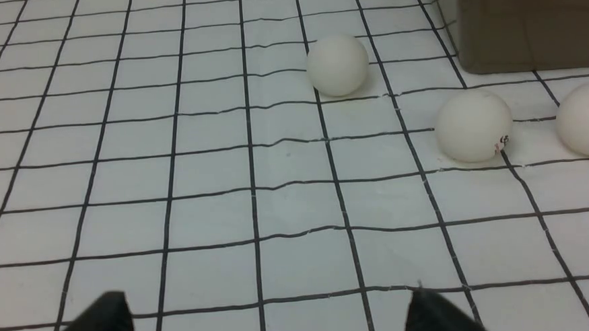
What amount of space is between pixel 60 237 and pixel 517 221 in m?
0.240

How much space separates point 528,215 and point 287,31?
24.0 centimetres

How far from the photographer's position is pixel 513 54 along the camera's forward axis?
1.325 ft

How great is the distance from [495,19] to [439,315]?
313mm

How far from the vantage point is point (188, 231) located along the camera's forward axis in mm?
321

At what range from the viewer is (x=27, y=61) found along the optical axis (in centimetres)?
46.3

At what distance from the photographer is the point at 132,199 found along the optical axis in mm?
342

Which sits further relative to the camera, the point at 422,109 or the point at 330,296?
the point at 422,109

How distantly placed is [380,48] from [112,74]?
198 millimetres

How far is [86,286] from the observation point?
0.296 m

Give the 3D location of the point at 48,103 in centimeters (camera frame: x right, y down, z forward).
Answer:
(-17.2, -4.3, 41.8)

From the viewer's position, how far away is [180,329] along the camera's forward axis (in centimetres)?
27.5

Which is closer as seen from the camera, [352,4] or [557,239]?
[557,239]

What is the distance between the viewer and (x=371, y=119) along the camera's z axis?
0.388 metres

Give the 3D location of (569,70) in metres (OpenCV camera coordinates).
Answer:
(0.181, -0.063, 0.419)

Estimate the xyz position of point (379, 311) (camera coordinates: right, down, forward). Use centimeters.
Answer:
(3.9, 6.7, 27.9)

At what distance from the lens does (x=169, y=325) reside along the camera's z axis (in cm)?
27.7

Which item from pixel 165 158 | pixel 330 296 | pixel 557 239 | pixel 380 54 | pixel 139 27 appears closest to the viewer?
pixel 330 296

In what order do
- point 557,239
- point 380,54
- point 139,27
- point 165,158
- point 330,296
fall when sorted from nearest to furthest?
1. point 330,296
2. point 557,239
3. point 165,158
4. point 380,54
5. point 139,27

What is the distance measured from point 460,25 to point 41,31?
13.05 inches

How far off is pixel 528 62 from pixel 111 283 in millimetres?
296

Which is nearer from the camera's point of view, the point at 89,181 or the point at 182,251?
the point at 182,251

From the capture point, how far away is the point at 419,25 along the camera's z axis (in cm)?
47.4
